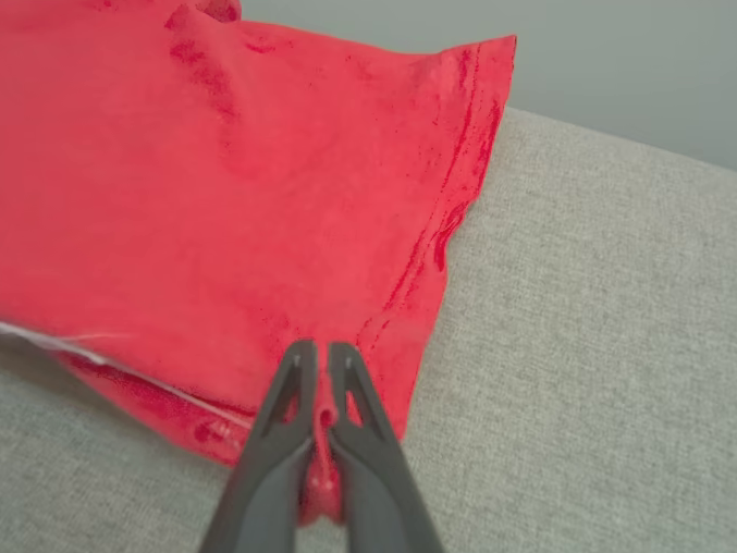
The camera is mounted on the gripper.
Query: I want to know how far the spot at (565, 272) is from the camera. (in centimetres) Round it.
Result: 23 cm
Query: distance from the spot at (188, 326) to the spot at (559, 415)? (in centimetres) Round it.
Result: 13 cm
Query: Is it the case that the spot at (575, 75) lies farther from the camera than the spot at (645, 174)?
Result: yes
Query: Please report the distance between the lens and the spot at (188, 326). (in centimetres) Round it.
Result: 17 cm
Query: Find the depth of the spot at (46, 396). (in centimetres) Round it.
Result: 16 cm
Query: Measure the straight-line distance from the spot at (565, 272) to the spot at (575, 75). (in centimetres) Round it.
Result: 31 cm
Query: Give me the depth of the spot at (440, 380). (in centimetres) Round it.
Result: 19 cm
